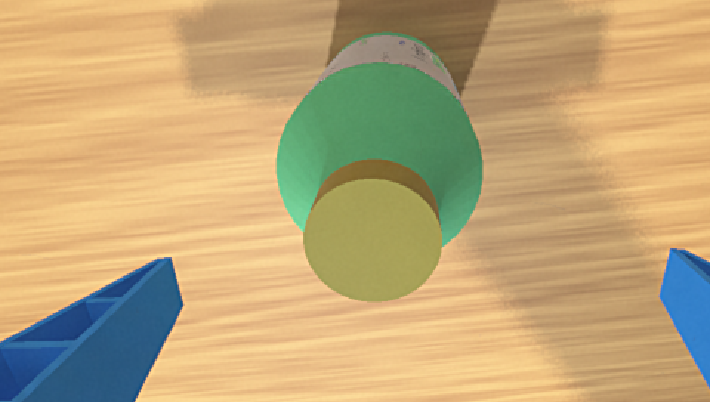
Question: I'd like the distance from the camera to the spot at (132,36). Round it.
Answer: approximately 25 cm

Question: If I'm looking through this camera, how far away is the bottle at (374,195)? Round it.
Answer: approximately 11 cm

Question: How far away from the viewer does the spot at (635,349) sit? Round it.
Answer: approximately 29 cm

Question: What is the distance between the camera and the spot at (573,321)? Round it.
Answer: approximately 28 cm

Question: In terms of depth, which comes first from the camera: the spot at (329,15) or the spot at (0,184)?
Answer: the spot at (329,15)

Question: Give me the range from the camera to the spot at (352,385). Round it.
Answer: approximately 31 cm

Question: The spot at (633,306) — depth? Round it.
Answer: approximately 28 cm

